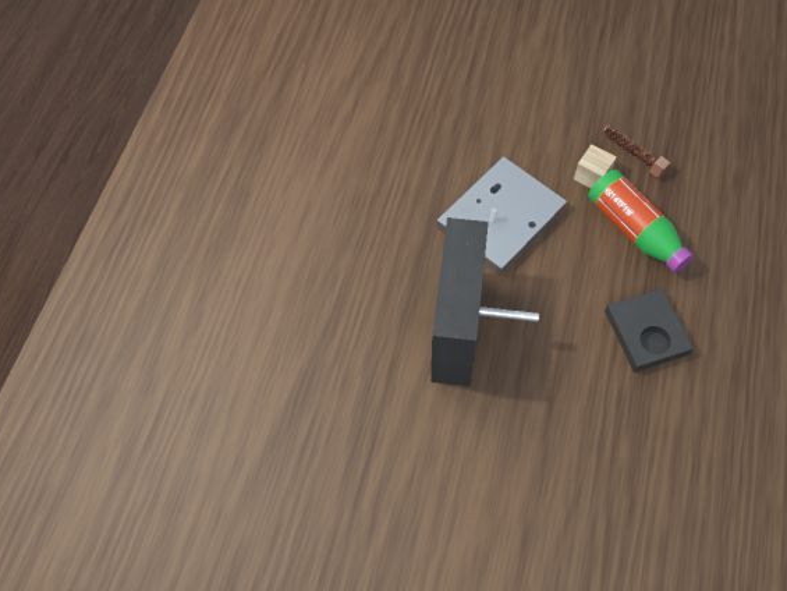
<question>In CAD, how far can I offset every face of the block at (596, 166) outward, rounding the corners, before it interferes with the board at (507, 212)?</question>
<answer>~0.044 meters</answer>
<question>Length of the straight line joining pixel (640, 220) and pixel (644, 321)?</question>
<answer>~0.121 meters</answer>
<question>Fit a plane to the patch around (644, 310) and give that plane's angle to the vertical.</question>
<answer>~90 degrees</answer>
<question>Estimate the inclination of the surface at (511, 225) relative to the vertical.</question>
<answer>~90 degrees</answer>
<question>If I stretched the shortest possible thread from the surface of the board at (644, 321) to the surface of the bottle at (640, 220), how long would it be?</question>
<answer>~0.026 meters</answer>
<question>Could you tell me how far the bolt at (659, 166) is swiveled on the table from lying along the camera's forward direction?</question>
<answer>~41 degrees</answer>
